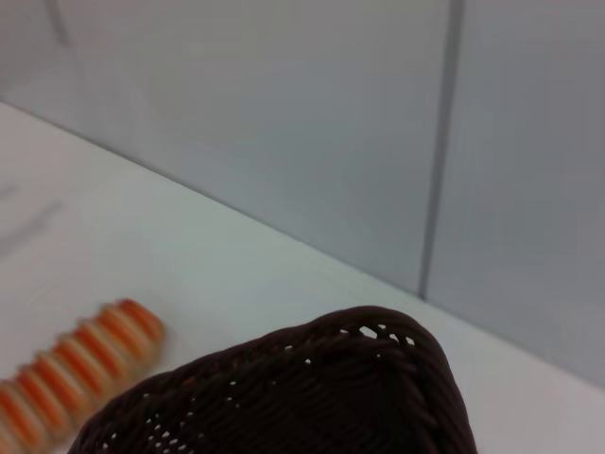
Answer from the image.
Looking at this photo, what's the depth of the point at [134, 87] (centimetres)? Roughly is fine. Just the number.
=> 54
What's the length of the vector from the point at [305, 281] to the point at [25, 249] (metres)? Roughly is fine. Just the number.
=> 0.25
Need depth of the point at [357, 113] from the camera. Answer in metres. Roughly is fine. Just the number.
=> 0.39
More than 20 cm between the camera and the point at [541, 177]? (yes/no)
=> yes
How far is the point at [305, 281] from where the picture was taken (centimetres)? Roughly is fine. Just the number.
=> 49
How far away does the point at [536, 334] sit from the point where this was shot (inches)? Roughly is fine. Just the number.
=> 17
